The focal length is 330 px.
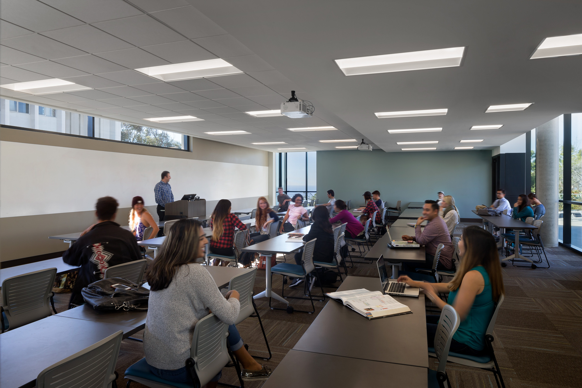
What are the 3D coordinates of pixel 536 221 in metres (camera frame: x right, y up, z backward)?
(4.68, -0.53, -6.20)

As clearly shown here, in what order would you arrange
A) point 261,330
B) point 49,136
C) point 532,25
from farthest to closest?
point 49,136
point 261,330
point 532,25

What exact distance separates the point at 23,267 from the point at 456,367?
4.18 metres

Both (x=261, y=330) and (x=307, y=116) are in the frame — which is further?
(x=307, y=116)

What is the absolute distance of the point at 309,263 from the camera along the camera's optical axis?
4.21 m

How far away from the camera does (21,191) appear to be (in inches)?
240

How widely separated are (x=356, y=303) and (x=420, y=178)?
489 inches

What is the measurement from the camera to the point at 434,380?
1.85 metres

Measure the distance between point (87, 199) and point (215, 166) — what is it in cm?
487

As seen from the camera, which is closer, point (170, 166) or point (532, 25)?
point (532, 25)

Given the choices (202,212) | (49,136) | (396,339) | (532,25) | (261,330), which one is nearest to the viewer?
(396,339)

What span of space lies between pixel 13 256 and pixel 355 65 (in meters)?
6.87

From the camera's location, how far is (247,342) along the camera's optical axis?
3295 mm

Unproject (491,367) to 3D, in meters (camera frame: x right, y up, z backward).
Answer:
(1.25, -1.08, -2.02)

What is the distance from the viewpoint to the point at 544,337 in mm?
3408

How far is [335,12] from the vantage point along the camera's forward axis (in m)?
2.35

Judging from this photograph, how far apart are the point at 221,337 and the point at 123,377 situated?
124 centimetres

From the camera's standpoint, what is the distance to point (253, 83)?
15.7 feet

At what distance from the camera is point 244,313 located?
2729mm

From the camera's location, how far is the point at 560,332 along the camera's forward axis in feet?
11.5

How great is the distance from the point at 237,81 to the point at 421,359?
4.18 meters

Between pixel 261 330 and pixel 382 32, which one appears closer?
pixel 382 32

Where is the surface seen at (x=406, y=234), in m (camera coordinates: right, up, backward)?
(1.84, -0.65, -5.21)
